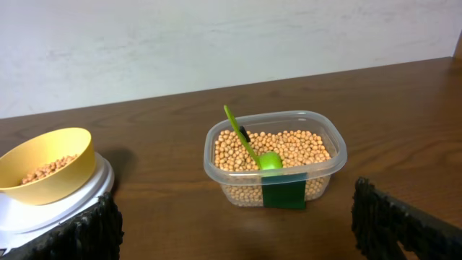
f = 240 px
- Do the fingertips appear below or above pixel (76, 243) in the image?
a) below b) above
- b
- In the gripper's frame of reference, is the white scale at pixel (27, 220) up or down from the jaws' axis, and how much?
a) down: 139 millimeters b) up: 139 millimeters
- a
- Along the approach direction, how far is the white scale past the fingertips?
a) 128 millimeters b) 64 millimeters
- a
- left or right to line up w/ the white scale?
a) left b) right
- a
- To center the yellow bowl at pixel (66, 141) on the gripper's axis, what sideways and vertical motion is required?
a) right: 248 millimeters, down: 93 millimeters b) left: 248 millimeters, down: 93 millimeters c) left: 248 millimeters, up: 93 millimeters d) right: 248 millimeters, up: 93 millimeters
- b
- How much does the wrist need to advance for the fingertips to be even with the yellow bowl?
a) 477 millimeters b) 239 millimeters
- b
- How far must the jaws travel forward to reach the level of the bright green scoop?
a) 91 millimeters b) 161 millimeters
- b
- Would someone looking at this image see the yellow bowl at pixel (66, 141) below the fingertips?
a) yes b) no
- b
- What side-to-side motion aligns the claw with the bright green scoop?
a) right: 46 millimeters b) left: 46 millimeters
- a
